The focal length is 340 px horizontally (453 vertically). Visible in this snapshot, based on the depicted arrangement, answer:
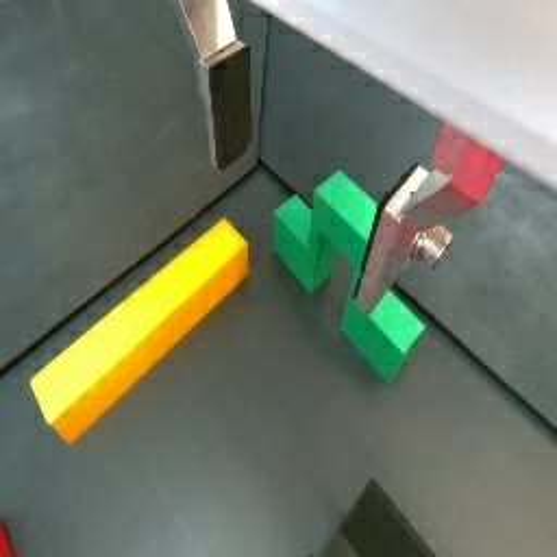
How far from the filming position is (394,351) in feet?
0.92

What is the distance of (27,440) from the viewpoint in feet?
0.92

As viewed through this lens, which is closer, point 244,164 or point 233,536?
point 233,536

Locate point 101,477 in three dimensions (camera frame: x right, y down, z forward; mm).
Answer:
(-135, 117, 268)

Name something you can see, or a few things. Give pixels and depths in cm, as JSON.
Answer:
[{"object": "long plain yellow-orange rectangular bar", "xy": [144, 327], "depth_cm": 28.9}, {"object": "green stepped block", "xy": [347, 229], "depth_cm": 26.6}, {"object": "dark grey bench", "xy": [262, 447], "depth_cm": 28.0}]

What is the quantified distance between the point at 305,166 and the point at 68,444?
1.052ft

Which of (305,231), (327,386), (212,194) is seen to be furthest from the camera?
(212,194)

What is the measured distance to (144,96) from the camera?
0.33 meters

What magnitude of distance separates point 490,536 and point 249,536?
7.09 inches

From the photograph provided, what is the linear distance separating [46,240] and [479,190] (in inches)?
13.70

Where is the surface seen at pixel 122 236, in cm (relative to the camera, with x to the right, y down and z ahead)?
(-15.4, -3.5, 35.1)

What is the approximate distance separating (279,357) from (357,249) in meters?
0.11

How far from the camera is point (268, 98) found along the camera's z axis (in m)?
0.42

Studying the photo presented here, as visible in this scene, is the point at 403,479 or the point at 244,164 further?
the point at 244,164

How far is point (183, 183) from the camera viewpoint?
381mm

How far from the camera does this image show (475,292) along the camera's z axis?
31.5 centimetres

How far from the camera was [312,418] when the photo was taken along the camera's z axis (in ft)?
0.96

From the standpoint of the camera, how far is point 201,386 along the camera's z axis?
30.4 centimetres
